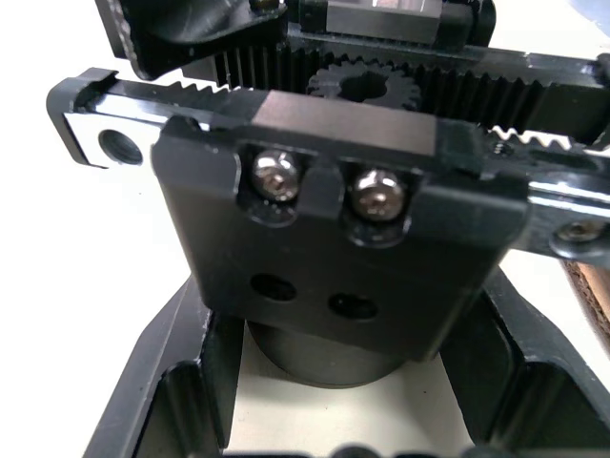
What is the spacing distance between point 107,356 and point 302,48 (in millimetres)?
81

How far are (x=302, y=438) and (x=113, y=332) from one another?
0.053m

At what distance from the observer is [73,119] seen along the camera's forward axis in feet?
0.176

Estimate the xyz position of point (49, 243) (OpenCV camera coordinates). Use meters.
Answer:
(-0.077, 0.005, 0.112)

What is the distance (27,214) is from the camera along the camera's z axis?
0.393ft

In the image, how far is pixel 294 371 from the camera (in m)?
0.081

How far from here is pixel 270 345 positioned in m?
0.077

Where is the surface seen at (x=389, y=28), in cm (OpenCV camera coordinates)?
(1.4, -3.3, 6.2)

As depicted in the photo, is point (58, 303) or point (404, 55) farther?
point (58, 303)

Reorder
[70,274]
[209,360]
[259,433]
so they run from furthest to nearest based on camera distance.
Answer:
[70,274]
[259,433]
[209,360]

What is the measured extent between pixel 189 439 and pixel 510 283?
0.202 feet

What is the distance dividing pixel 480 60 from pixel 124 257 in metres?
0.100

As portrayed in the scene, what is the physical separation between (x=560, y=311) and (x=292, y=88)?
0.306 feet

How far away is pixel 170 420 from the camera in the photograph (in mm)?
56

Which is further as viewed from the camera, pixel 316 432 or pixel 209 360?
pixel 316 432

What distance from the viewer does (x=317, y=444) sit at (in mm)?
79

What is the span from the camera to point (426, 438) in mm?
80

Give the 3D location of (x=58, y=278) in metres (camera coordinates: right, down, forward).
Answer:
(-0.069, 0.014, 0.104)

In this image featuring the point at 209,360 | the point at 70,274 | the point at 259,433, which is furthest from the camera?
the point at 70,274

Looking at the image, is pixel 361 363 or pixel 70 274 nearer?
pixel 361 363

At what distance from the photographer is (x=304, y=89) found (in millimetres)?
63

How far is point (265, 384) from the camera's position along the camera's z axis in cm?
8.6
